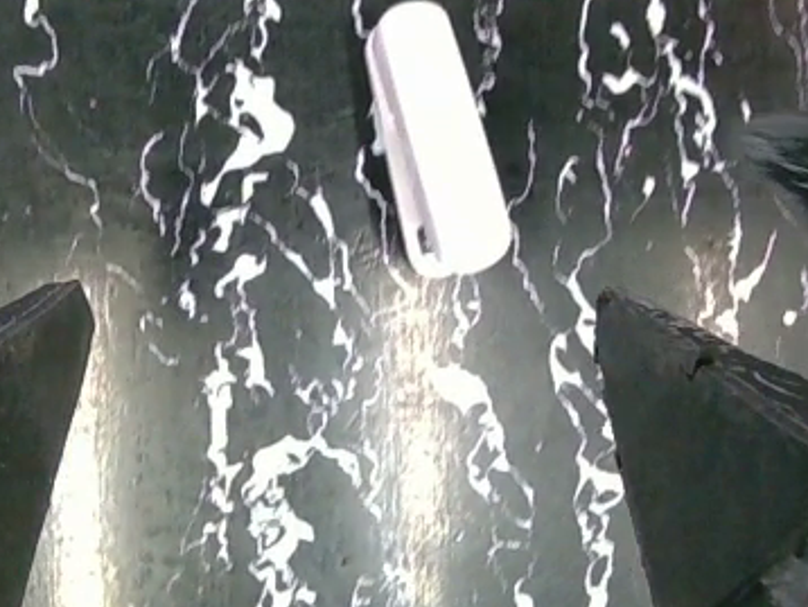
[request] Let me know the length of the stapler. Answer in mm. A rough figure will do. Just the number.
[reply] 105
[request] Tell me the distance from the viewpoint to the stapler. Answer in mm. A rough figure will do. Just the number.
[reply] 326
